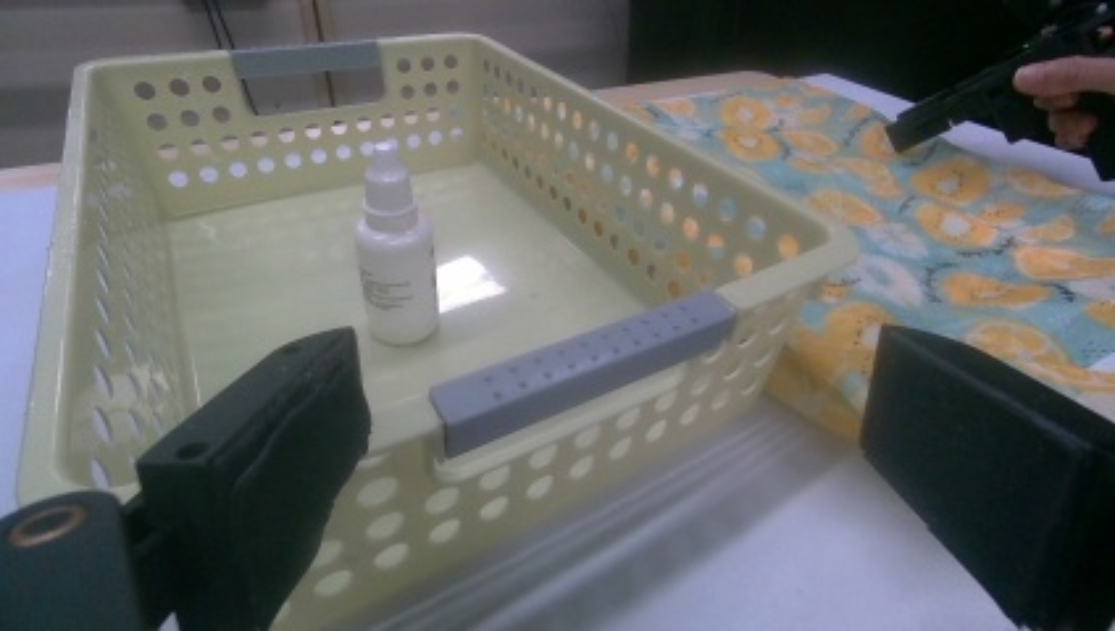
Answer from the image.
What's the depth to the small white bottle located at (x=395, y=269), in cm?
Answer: 22.4cm
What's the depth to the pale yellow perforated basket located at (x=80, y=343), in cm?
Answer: 12.9cm
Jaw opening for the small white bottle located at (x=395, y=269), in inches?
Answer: 1.1in
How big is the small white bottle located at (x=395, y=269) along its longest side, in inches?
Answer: 3.3in
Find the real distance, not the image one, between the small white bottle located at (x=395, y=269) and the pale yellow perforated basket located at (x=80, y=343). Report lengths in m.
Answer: 0.108m
